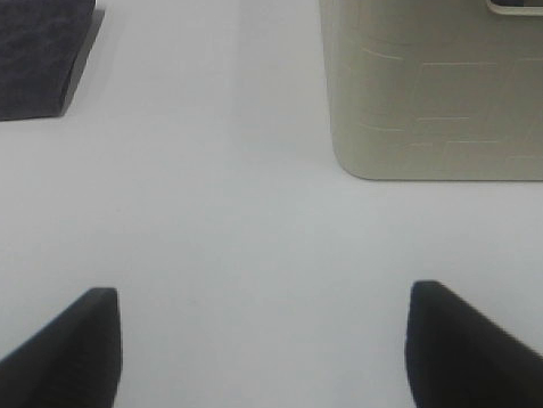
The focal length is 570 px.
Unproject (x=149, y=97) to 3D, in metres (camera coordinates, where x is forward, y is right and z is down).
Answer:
(0.519, -0.112, -0.098)

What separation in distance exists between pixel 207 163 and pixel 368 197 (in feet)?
0.440

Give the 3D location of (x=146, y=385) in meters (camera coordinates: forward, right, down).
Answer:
(0.360, -0.078, 0.112)

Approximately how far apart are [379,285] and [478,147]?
5.04 inches

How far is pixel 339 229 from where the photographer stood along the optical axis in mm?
435

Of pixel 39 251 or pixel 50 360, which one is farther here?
pixel 39 251

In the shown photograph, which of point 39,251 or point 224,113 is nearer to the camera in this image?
point 39,251

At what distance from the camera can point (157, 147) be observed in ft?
1.580

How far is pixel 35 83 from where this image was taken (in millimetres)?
508

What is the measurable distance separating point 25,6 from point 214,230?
0.328 meters

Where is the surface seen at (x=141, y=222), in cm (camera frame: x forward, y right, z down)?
(43.3, -9.9, 1.4)

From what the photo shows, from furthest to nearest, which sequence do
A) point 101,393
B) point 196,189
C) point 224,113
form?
point 224,113
point 196,189
point 101,393

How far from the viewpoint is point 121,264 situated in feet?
1.348

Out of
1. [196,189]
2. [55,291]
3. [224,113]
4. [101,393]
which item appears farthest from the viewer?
[224,113]

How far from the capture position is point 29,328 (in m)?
0.380

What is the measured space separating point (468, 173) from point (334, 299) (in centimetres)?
15.4

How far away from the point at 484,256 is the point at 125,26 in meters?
0.410

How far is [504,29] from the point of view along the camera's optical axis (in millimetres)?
339

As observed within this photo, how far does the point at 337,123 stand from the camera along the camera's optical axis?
0.446 meters

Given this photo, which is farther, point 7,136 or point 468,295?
point 7,136

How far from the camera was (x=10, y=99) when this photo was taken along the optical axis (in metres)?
0.498

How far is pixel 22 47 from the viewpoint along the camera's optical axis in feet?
1.750

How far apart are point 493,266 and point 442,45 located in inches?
6.60
